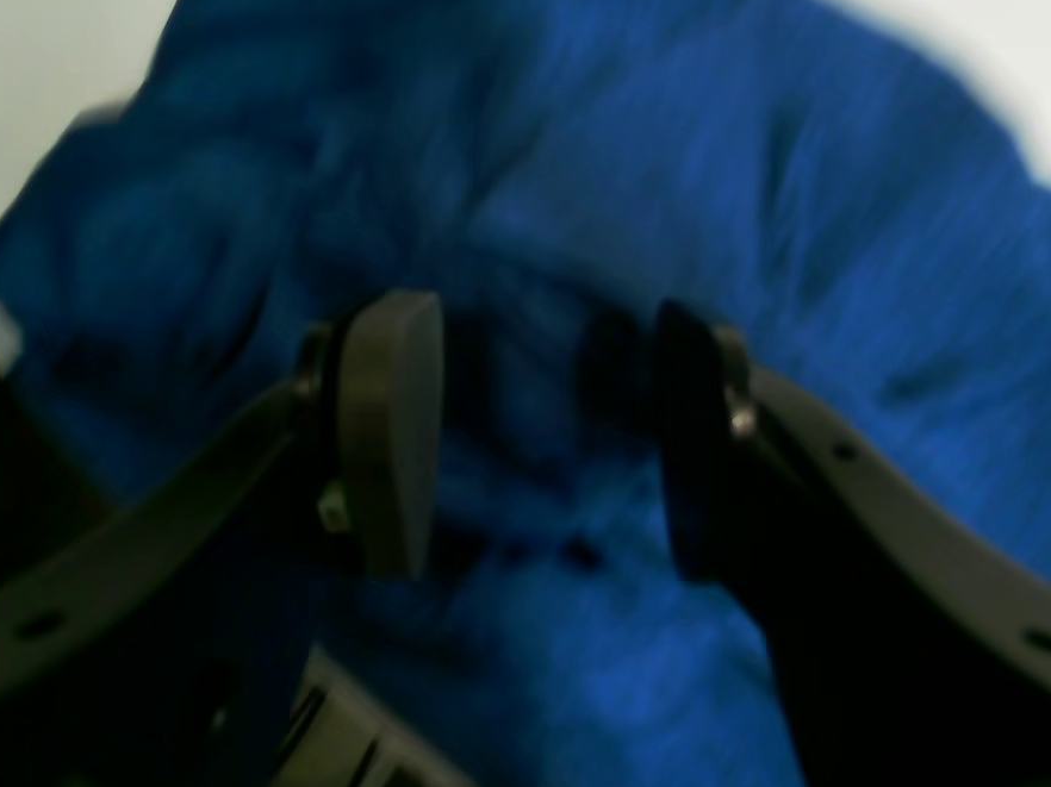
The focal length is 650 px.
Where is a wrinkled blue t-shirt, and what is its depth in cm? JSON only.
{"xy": [561, 145], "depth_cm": 16.0}
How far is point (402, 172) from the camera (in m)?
0.155
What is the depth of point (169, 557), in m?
0.063
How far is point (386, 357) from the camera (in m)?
0.088
